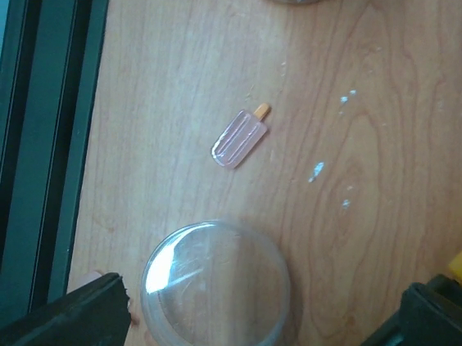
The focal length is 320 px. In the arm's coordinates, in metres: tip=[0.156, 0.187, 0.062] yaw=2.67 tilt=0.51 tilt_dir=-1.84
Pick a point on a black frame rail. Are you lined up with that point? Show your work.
Black frame rail: pixel (53, 38)
Where the gripper would land: (279, 263)
Offset right in the image ≈ -0.121 m
Offset up in the image ≈ 0.114 m
Image right, in the arm's axes = (cos(yaw), sin(yaw)) = (cos(2.67), sin(2.67)) = (-0.891, 0.454)
Image up, in the arm's axes = (-sin(yaw), cos(yaw)) = (-0.454, -0.891)
Move = offset right · image right + offset up · image up = -0.121 · (-0.891, 0.454) + 0.114 · (-0.454, -0.891) = (0.056, -0.157) m
New position = tip + move = (0.156, 0.187) + (0.056, -0.157) = (0.212, 0.030) m
Distance to move = √(0.056² + (-0.157)²) = 0.167 m
Lined up (within 0.02 m)? 0.167 ≥ 0.02, so no
